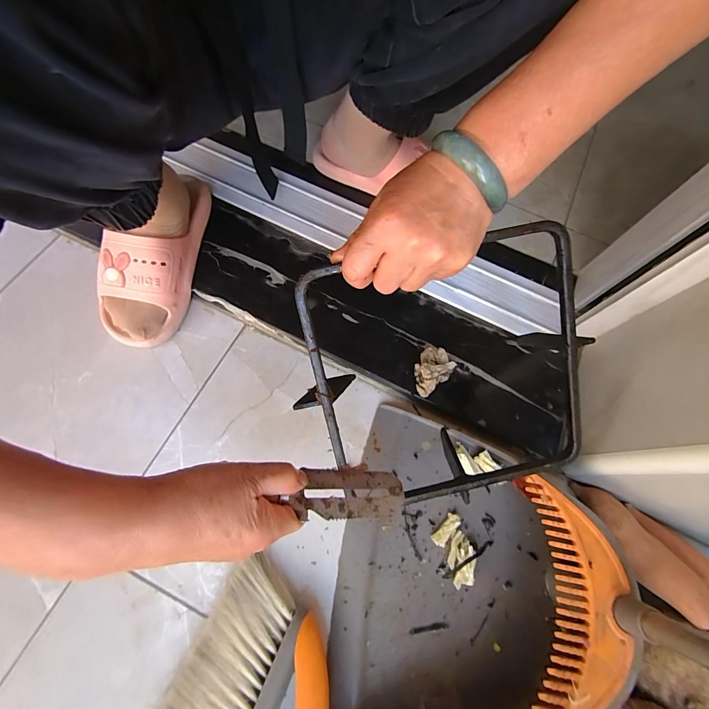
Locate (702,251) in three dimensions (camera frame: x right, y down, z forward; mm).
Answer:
(286, -85, 267)

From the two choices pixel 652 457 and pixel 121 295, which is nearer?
pixel 652 457

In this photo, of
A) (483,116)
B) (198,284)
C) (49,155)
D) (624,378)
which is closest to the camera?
(49,155)

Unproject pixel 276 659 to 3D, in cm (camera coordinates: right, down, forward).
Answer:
(-6.7, 26.2, 30.8)

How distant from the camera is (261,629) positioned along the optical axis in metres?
0.318

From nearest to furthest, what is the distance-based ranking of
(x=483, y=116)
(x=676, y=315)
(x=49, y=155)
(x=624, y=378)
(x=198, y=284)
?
(x=49, y=155), (x=483, y=116), (x=676, y=315), (x=624, y=378), (x=198, y=284)

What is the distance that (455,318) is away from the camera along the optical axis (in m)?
0.438

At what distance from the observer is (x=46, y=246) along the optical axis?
460mm

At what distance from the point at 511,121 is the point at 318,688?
45.1 centimetres

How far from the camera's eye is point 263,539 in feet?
0.759

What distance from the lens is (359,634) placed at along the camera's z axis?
0.330 meters

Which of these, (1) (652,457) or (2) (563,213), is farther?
(2) (563,213)

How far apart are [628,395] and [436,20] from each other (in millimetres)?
342

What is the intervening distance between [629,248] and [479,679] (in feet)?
1.492

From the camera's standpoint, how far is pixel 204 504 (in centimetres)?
21.1

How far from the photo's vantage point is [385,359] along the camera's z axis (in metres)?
0.417

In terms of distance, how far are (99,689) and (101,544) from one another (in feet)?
0.849

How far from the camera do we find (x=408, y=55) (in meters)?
0.232

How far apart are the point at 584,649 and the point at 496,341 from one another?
29.5 centimetres

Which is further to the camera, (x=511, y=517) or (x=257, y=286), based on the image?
(x=257, y=286)

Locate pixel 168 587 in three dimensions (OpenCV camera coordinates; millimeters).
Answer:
(-179, 223, 342)

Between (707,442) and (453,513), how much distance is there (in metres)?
0.222

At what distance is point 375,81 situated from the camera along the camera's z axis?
27.6 cm
